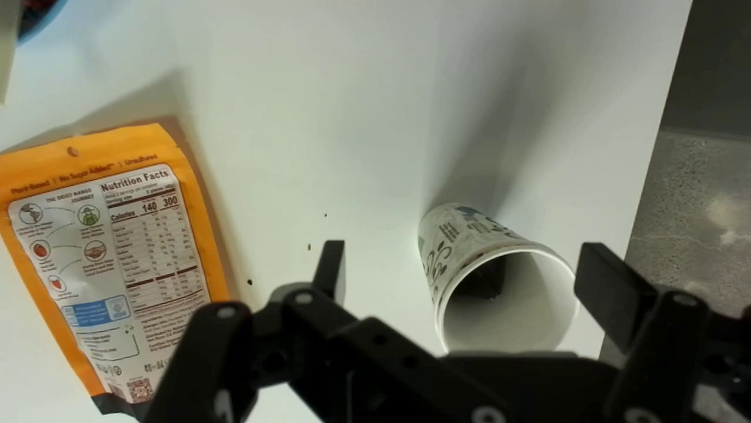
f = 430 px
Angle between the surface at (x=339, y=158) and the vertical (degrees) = 90
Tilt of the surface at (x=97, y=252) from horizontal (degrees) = 26
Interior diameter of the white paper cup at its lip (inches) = 3.0
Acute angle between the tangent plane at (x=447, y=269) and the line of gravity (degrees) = 8
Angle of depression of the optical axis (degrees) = 69
